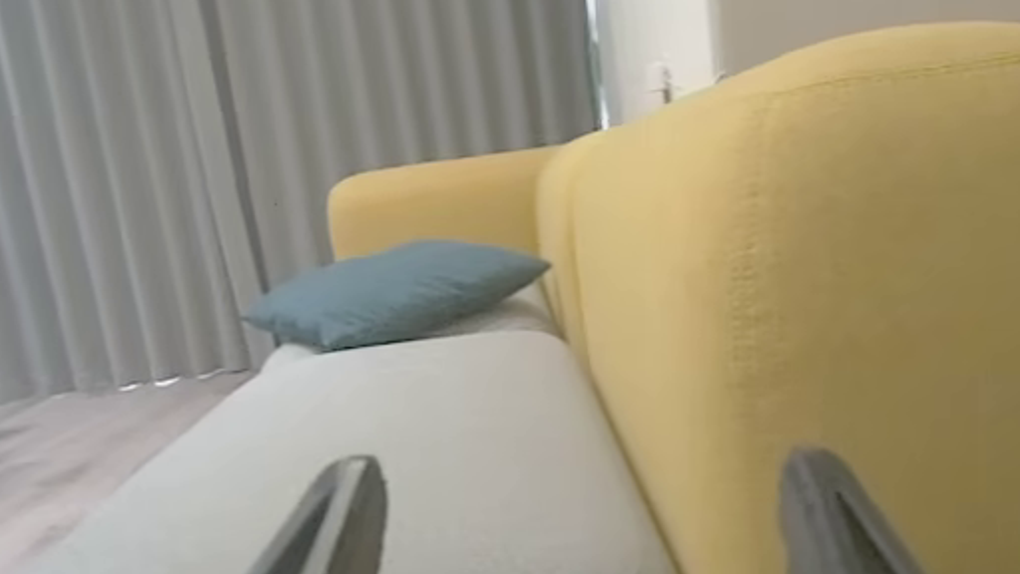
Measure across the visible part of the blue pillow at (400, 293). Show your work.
Actual size: about 53.4 cm
Opposite edges: (263, 330), (536, 257)
Size in pixels = sqrt((536 - 263)^2 + (330 - 257)^2) = 283 px
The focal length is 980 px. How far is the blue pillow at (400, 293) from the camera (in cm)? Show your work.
Depth = focal length * actual size / size in pixels = 980 * 53.4 / 283 = 184.9 cm
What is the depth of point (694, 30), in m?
1.98
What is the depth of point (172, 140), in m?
3.62
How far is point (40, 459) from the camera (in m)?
2.77
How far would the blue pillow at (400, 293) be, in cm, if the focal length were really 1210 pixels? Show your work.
Depth = focal length * actual size / size in pixels = 1210 * 53.4 / 283 = 228.3 cm
